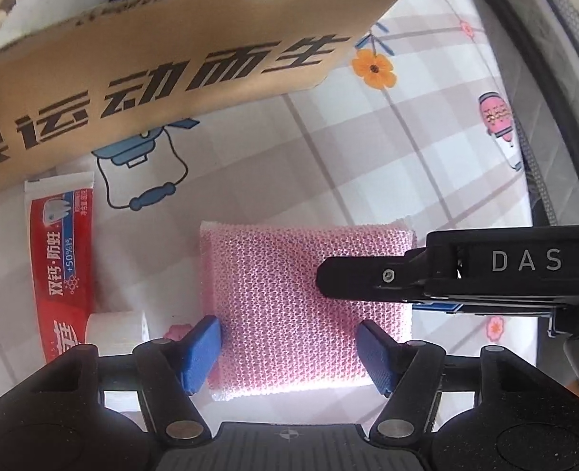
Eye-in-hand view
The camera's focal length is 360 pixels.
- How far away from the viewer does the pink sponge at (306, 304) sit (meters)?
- Roughly 0.148 m from the viewpoint.
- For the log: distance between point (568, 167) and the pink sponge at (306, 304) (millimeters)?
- Around 575 mm.
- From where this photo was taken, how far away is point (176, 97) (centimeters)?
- 15.6 cm.
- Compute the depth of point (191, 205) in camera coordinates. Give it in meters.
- I'd estimate 0.186 m.
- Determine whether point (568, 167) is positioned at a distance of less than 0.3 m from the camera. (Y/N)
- N
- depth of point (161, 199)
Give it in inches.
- That's 7.2 in.
